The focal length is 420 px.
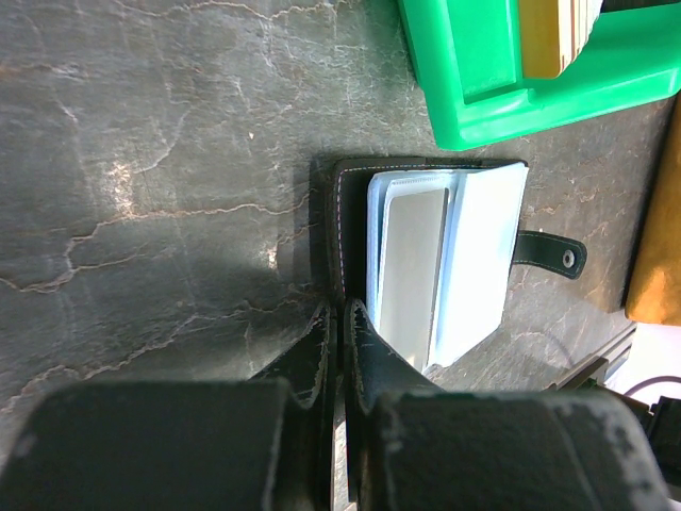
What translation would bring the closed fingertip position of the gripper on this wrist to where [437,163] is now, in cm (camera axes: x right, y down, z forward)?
(4.1, -6.0, 2.9)

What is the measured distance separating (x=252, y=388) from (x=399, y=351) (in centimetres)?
14.6

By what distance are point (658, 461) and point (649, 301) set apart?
21.4cm

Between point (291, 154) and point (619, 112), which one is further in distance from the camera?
point (619, 112)

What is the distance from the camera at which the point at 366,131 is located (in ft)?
0.479

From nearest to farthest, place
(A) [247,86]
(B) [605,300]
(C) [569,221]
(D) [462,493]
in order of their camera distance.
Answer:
(D) [462,493]
(A) [247,86]
(C) [569,221]
(B) [605,300]

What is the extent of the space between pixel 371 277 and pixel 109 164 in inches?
3.32

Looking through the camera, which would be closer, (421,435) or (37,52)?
(421,435)

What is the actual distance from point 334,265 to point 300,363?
5.6 centimetres

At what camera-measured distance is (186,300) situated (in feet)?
0.374

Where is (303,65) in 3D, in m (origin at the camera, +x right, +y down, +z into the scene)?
(-0.013, -0.056, 0.122)

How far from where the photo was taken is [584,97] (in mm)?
123

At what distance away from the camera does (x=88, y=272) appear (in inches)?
3.75

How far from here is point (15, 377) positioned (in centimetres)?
9.0

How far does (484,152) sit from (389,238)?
91mm

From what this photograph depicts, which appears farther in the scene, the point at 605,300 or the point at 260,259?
the point at 605,300

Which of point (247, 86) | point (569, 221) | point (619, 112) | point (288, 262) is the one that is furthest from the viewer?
point (619, 112)

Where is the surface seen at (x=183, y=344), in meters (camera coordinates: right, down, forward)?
(-0.046, 0.025, 0.116)

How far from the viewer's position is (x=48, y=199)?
87mm

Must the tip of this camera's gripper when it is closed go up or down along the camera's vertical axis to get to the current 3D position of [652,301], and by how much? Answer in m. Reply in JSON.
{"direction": "down", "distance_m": 0.037}

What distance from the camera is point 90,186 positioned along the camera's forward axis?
9.1 centimetres

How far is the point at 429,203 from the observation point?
0.536ft

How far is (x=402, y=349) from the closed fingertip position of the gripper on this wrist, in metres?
0.041

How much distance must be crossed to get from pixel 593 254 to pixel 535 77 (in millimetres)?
327

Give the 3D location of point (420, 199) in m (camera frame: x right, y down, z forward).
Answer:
(0.028, -0.022, 0.158)

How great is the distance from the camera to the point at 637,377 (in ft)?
2.241

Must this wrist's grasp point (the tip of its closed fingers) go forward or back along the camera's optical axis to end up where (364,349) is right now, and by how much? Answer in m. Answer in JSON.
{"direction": "back", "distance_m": 0.052}
